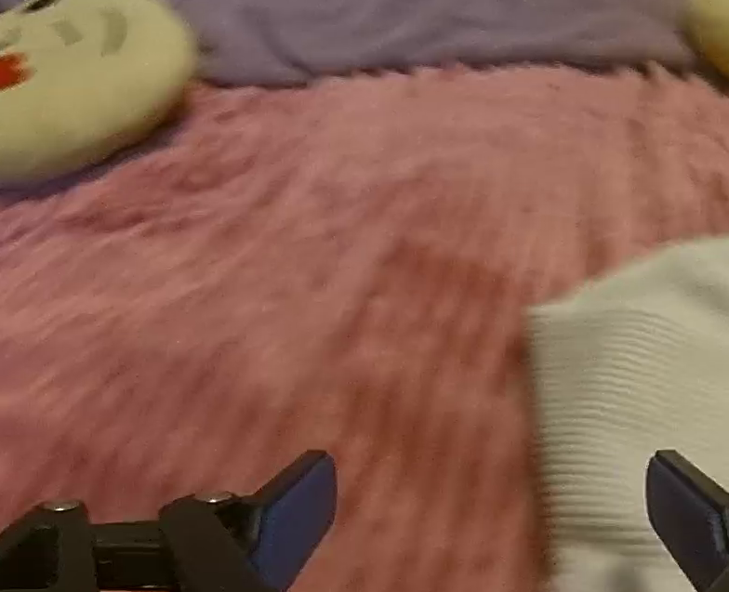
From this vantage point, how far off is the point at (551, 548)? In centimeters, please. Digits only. 18.4
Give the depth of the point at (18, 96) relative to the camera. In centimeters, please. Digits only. 42.5
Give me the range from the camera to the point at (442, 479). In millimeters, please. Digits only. 229
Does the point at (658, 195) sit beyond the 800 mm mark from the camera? no
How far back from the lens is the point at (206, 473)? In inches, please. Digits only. 9.1
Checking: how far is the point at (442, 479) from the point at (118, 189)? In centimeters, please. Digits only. 29.9
